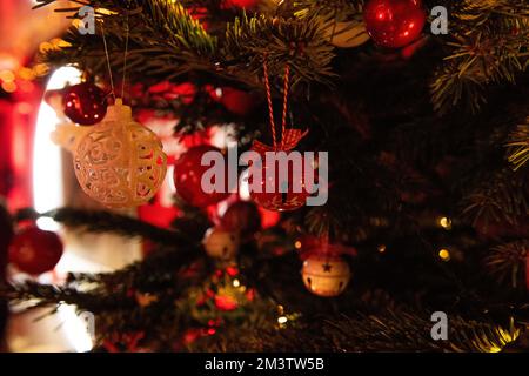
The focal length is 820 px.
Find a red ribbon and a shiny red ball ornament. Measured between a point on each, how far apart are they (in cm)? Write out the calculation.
Red ribbon: pixel (285, 145), depth ≈ 66.8 cm
Shiny red ball ornament: pixel (194, 178), depth ≈ 77.7 cm
Difference in the image plane ≈ 8.7 cm
Depth difference = 77.7 - 66.8 = 10.9 cm
Straight-line distance = √(difference in the image plane² + depth difference²) = √(8.7² + 10.9²) = 13.9 cm
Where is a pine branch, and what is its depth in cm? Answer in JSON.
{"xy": [369, 336], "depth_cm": 68.4}
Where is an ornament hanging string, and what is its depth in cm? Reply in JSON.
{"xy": [286, 133], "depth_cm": 66.9}
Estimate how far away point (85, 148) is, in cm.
66.7
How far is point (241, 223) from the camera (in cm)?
94.4
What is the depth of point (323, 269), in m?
0.775
